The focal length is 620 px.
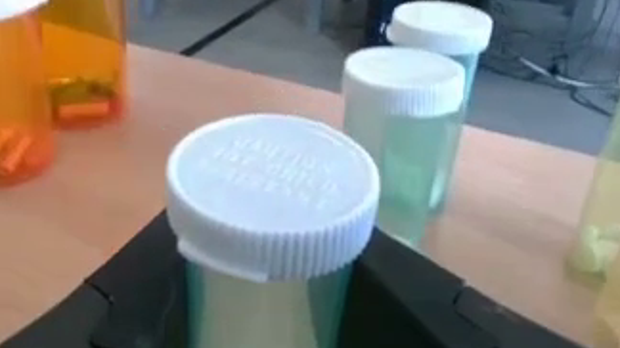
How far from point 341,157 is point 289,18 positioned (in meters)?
3.375

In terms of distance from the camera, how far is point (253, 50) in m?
2.916

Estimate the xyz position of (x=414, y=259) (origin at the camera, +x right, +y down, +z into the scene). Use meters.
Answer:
(0.013, 0.011, 0.087)

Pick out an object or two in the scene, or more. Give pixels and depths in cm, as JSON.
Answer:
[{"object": "green bottle", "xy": [266, 270], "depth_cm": 8.0}]

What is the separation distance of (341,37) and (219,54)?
65.0cm

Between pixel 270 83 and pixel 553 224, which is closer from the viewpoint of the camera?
pixel 553 224

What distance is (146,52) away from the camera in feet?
0.984

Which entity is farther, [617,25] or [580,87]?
[617,25]

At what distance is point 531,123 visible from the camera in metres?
2.623

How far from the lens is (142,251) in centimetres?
8.4

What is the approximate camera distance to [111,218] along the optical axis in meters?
0.182

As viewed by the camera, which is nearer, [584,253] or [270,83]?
[584,253]

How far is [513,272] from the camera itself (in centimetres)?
19.0

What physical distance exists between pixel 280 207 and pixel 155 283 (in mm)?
19

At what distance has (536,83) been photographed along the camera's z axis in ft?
9.831

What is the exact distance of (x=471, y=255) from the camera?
0.637 ft

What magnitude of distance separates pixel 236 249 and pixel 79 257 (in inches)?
4.05

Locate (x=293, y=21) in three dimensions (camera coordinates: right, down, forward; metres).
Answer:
(-0.093, -0.813, 3.298)
